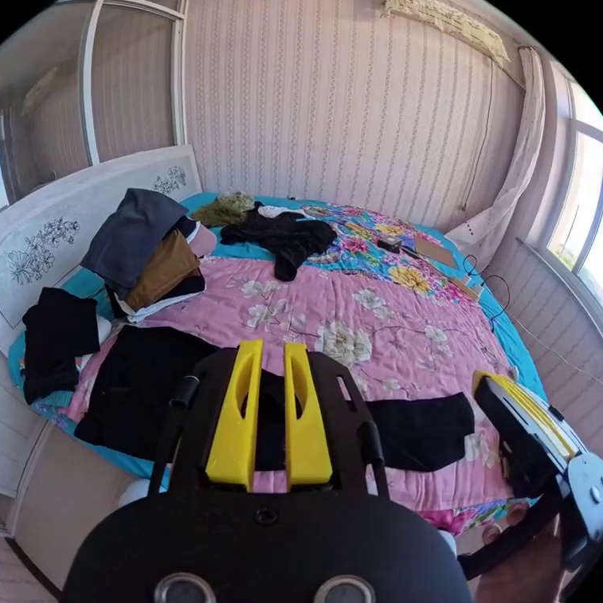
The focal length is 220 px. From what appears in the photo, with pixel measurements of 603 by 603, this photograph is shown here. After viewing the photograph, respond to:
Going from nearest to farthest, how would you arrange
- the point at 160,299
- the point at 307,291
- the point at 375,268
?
1. the point at 160,299
2. the point at 307,291
3. the point at 375,268

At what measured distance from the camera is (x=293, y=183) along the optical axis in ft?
6.199

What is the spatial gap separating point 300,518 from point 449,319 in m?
1.041

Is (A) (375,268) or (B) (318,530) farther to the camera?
(A) (375,268)

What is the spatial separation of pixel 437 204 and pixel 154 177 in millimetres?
2310

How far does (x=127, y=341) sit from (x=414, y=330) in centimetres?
94.7

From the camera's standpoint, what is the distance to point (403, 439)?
445 millimetres

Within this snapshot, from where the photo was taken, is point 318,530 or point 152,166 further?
point 152,166

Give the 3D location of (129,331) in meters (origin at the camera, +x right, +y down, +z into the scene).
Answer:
(-0.522, 0.074, 0.551)

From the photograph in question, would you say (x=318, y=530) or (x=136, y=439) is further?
(x=136, y=439)

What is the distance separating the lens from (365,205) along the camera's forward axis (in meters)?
1.916

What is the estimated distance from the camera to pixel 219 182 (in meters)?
1.934

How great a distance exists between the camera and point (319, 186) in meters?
1.879

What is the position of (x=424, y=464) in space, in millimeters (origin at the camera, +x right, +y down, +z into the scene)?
(303, 358, 387)

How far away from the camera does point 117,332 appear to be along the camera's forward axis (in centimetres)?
56.9

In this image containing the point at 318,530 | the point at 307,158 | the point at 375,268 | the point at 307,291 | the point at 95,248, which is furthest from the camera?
the point at 307,158

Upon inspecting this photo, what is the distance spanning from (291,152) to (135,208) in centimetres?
160.1

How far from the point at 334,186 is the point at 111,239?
1799 mm

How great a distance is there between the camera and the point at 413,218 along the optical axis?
1899mm

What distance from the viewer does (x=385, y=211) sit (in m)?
1.916

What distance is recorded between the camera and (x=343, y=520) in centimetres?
3.8

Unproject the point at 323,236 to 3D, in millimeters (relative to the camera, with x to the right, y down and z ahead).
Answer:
(113, -330, 1135)

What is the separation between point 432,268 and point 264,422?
4.157 feet
